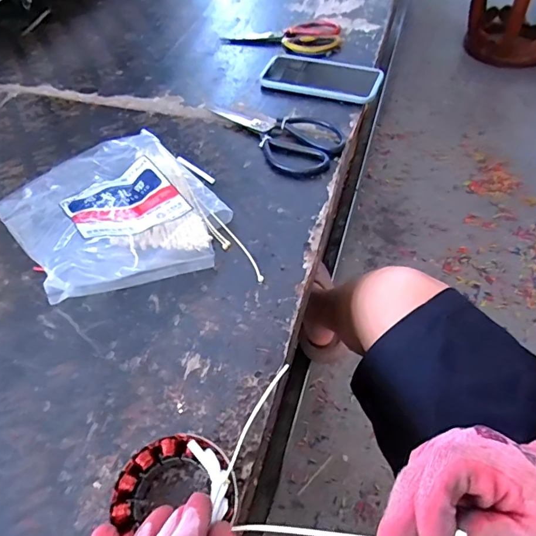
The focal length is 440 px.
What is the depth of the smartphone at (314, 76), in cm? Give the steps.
Opposite edges: (264, 70), (379, 89)
Physical size parallel to the image plane ≈ 17.4 cm
Apparent size = sqrt((379 - 264)^2 + (89 - 70)^2) = 117 px
Distance = focal length * physical size / apparent size = 440 * 17.4 / 117 = 65.4 cm
